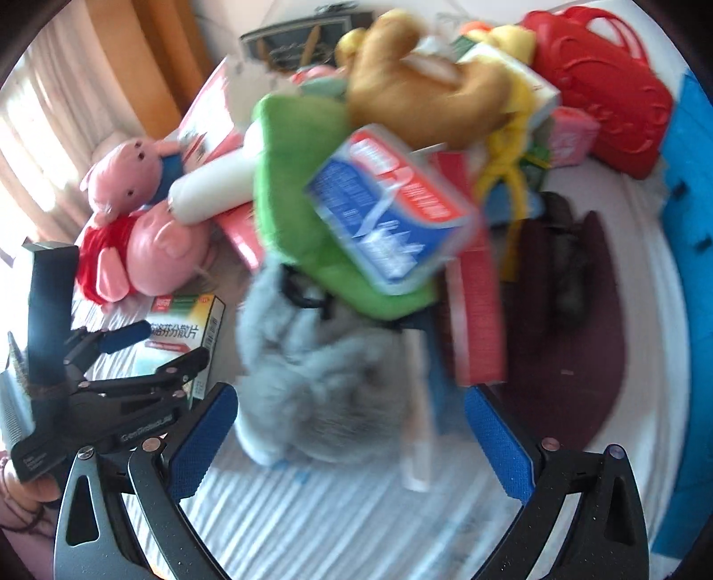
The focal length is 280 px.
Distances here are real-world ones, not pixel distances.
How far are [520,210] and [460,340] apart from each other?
0.411 ft

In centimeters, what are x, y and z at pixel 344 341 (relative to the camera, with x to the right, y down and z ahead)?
(-0.3, 1.8, 13.5)

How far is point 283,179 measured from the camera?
140 millimetres

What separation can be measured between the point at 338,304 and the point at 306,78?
1.079 feet

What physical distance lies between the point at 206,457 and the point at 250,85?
0.25m

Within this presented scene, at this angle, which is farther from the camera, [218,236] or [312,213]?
[218,236]

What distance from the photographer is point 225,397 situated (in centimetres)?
9.8

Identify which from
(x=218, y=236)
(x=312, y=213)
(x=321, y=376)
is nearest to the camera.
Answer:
(x=321, y=376)

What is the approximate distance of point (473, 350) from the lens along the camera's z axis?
0.461 ft

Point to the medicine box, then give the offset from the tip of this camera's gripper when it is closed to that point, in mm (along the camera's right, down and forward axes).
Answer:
(183, 330), offset (-151, -13, 83)

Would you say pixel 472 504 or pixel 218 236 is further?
pixel 218 236

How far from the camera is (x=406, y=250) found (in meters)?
0.12

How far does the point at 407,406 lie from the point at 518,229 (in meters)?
0.14

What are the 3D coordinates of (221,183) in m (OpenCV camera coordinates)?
(-0.099, -0.093, 0.179)

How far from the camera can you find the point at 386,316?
15.4 centimetres

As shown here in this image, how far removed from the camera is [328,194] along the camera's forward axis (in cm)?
14.0

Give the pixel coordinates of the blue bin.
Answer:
(686,179)

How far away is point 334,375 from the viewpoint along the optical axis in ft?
0.42

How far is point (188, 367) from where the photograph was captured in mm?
168
